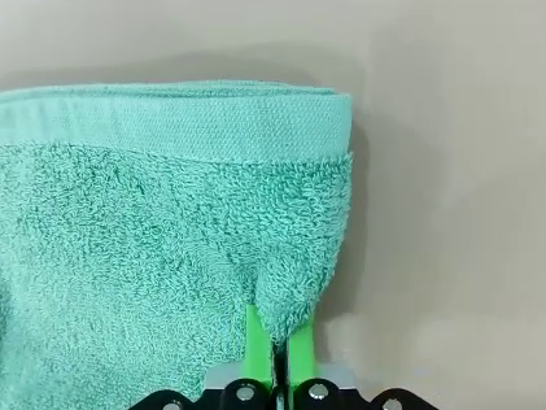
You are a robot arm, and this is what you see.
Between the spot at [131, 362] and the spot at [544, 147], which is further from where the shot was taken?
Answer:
the spot at [131, 362]
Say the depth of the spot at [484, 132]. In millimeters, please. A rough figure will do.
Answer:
140 mm
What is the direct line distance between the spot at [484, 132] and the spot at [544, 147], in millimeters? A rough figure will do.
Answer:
21 mm
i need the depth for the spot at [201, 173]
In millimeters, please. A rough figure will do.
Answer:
142 mm
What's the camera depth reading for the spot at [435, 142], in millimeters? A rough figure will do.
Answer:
144 mm
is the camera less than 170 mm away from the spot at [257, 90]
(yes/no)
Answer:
yes
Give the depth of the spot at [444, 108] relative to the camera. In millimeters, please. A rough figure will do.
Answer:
141 mm
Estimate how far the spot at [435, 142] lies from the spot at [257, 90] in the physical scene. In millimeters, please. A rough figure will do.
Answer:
59 mm
